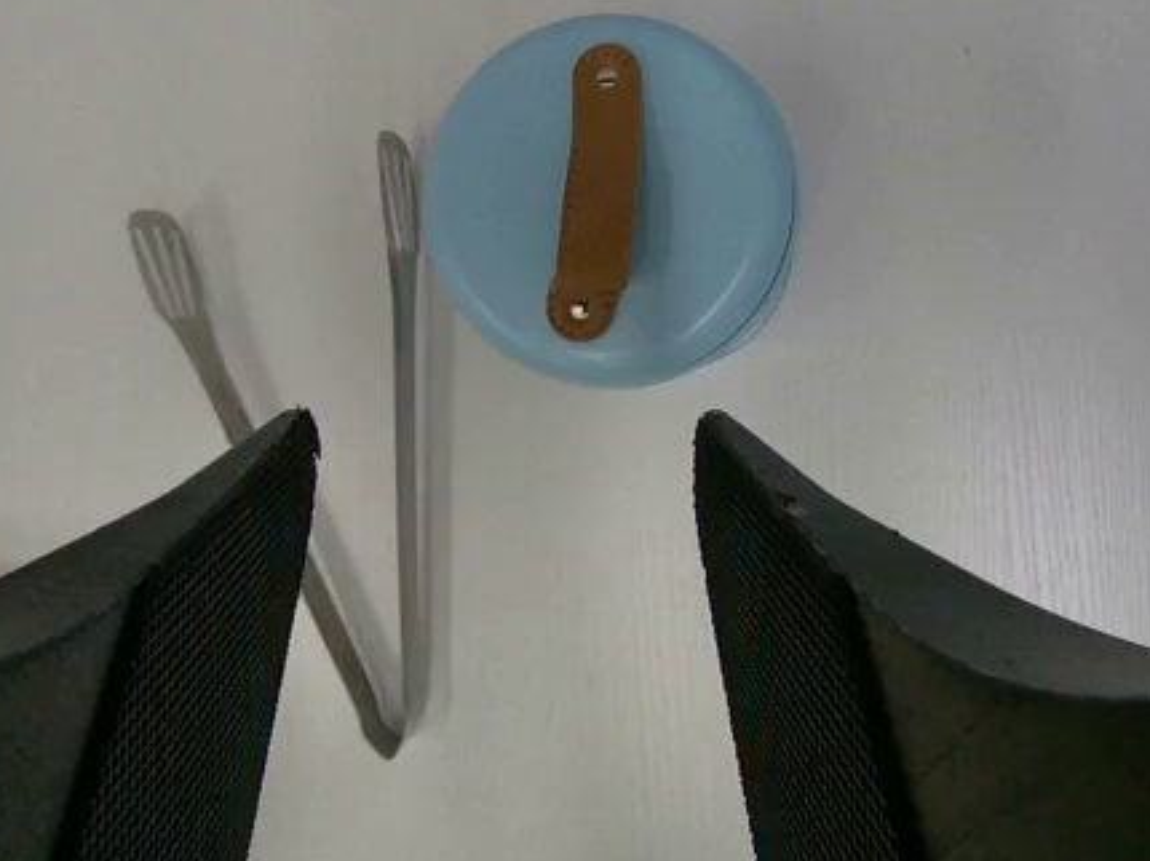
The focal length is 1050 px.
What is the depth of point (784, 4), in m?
0.45
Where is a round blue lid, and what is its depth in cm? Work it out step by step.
Pixel: (718, 207)
Edge pixels: (426, 201), (795, 201)
Apparent size = 795 - 426 = 369 px
Physical size ≈ 10.7 cm
Distance from the camera = focal length · physical size / apparent size = 1050 · 10.7 / 369 = 30.4 cm
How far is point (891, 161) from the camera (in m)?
0.43
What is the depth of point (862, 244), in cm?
43.2
